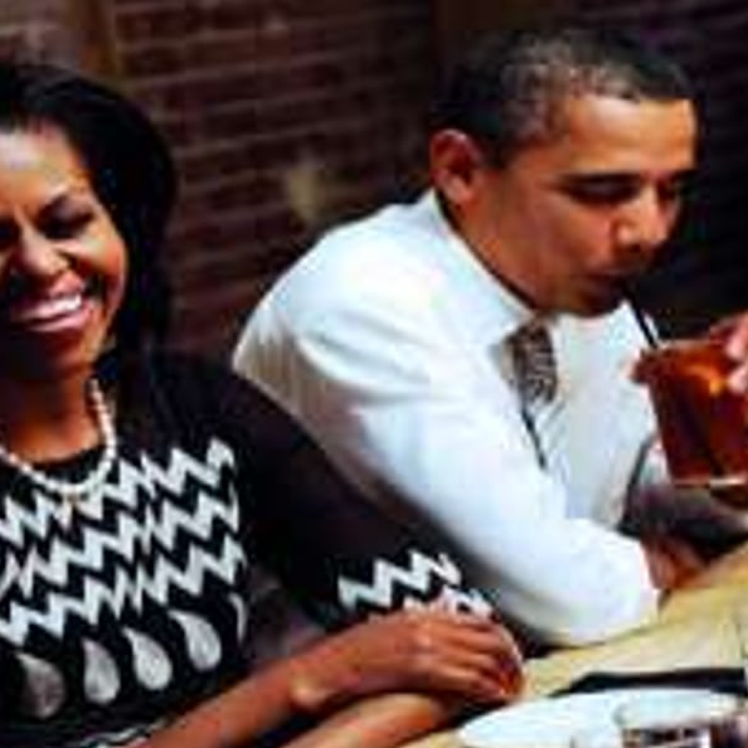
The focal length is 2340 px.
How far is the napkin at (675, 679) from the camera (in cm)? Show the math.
Edge pixels: (553, 691), (747, 692)
Physical span ≈ 17.3 cm
Apparent span = √((747 − 553)² + (692 − 691)²) = 194 px
Distance from the camera = focal length × physical span ÷ apparent span = 2340 × 17.3 ÷ 194 = 208.7 cm
